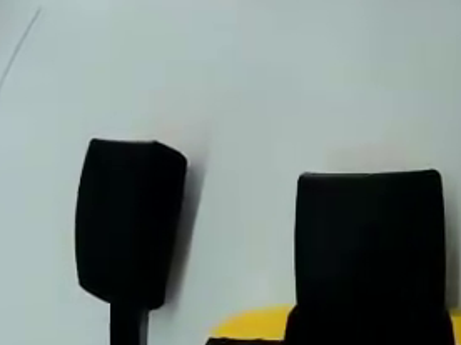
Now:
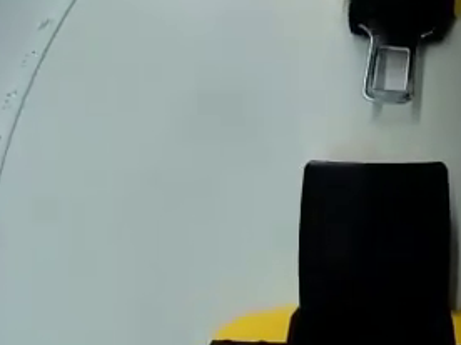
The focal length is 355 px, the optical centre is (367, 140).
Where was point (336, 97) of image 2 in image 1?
[155, 85]
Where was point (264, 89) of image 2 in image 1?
[117, 80]
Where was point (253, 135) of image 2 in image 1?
[103, 117]
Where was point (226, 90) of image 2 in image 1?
[97, 83]
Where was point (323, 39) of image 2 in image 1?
[163, 37]
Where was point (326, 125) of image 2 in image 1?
[143, 108]
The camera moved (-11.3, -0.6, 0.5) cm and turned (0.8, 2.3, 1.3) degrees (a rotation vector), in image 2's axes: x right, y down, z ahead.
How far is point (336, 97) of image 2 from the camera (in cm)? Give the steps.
In image 1: (155, 85)
Lens distortion: too large to triangulate
Depth ~ 16.5 cm
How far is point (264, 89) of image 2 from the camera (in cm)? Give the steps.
In image 1: (117, 80)
Lens distortion: too large to triangulate
Depth ~ 16.9 cm
